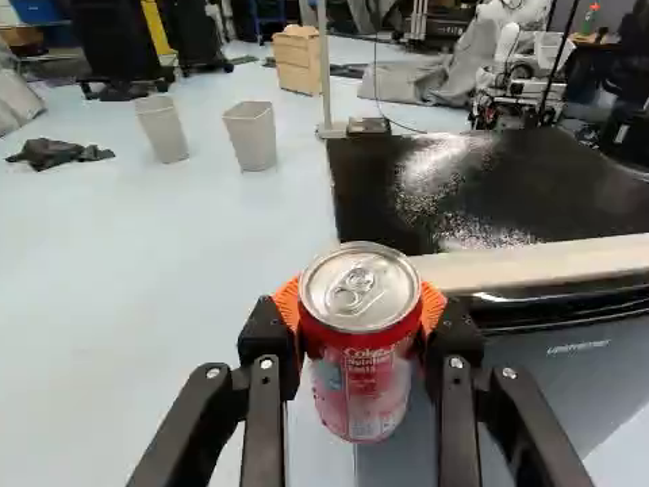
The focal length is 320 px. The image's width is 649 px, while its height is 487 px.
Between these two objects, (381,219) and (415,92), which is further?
(415,92)

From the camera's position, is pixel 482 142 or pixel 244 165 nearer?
pixel 482 142

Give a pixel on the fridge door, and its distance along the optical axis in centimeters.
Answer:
(584,376), 36.1 centimeters

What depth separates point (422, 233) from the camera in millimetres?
379

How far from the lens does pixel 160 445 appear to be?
0.105 metres

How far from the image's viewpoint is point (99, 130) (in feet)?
9.832

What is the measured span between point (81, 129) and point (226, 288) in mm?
2608

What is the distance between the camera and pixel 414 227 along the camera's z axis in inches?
15.29

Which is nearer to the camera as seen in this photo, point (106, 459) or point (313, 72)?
point (106, 459)

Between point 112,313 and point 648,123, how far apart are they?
2.324 m

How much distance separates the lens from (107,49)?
3.522m

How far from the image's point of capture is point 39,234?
184.0 centimetres

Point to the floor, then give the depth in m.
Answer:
(123, 313), 1.384 m

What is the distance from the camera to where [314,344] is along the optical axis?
0.144m

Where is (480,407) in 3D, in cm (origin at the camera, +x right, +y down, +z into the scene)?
(5.6, 5.8, 11.1)

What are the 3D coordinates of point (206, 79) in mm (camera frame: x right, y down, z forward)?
(-1523, -2149, 4352)

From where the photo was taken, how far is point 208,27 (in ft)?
13.832

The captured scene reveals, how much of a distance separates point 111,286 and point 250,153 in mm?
1106

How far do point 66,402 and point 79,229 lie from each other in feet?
3.452
